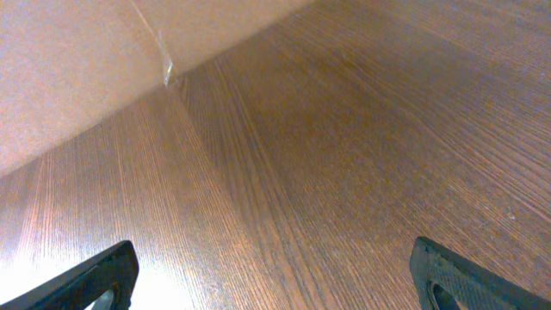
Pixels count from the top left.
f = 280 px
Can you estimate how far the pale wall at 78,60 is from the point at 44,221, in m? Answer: 0.199
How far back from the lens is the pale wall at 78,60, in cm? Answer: 35.1
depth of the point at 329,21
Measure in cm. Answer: 41.0
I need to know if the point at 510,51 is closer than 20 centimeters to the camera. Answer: no
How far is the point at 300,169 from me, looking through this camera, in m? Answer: 0.261
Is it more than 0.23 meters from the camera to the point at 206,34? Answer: yes
